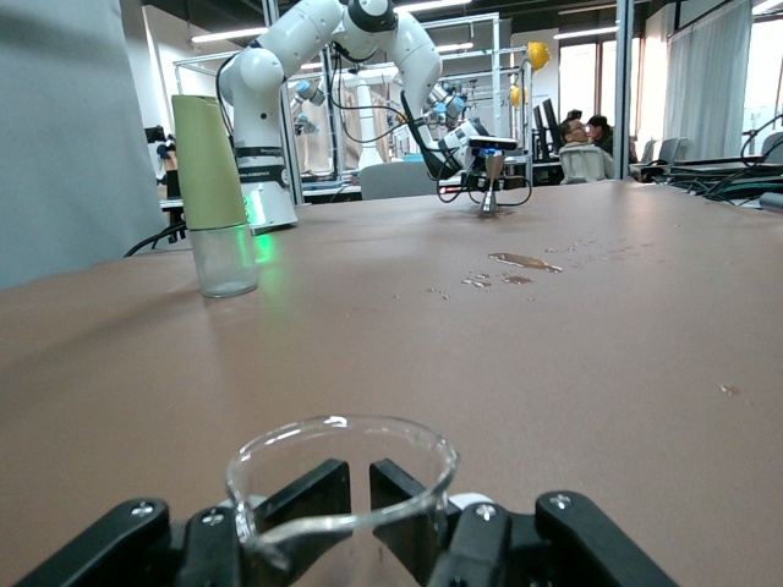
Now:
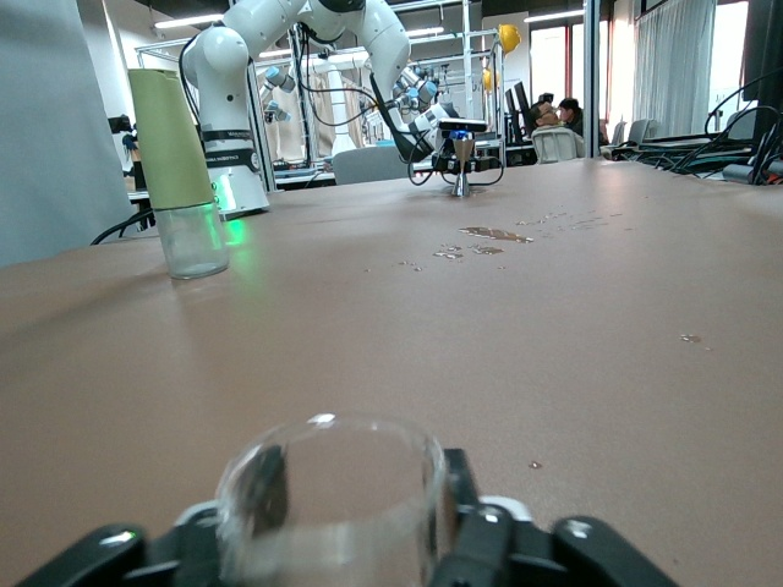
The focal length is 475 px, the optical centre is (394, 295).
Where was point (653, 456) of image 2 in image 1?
[692, 522]
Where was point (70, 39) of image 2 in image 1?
[113, 55]
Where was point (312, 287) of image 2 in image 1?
[341, 313]
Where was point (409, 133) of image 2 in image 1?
[438, 151]
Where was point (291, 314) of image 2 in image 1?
[320, 342]
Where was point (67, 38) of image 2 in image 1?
[111, 54]
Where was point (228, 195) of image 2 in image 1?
[258, 210]
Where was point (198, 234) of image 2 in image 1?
[230, 252]
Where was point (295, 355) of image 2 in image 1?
[325, 387]
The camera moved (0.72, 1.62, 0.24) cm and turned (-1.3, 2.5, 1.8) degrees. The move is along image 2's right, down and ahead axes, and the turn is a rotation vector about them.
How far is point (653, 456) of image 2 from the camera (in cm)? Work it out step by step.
Same point in image 1: (692, 522)
Lens distortion: small
Without the rotation = (692, 522) rotated by (1.3, -2.5, -1.8) degrees = (668, 494)
Shift in y = 494 - 456 = 38 px
Pixels from centre = 494 - 295 = 199 px
Depth = (focal length * move down - pixels from centre * move ahead) / shift = (475 * 1.62 - 199 * 0.24) / 38 = (769.5 - 47.76) / 38 = 721.74 / 38 = 19.0 cm
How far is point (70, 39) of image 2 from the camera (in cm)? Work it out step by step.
Same point in image 1: (113, 55)
Lens distortion: small
Without the rotation = (113, 55) rotated by (1.3, -2.5, -1.8) degrees = (73, 44)
Shift in y = 44 - 39 = 5 px, too small to triangulate
Depth ≈ 165.7 cm
